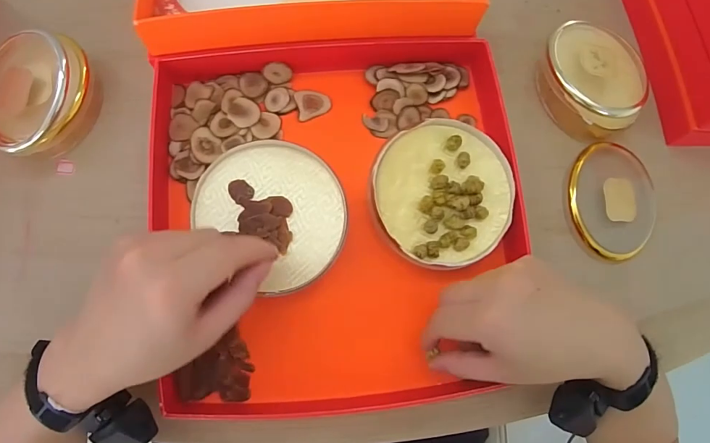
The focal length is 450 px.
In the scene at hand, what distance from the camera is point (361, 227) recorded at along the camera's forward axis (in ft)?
1.220

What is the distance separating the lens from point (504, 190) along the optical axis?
1.143ft

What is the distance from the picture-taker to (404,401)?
0.315m

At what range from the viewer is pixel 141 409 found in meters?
0.268

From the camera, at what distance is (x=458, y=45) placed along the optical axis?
37.1cm

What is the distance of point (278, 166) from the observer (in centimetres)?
33.4

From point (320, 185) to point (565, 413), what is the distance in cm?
25.8

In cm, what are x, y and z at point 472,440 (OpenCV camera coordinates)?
(15.8, 29.4, 53.0)

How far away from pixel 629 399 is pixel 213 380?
32.5 cm

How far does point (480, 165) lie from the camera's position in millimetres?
351

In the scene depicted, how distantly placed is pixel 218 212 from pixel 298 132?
0.329ft

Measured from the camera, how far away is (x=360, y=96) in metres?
0.382

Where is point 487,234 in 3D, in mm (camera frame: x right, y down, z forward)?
(105, 12, 343)

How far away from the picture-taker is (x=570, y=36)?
0.372 meters

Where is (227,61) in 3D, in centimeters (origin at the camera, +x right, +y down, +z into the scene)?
(-10.7, -13.4, 35.1)

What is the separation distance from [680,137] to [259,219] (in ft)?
1.477
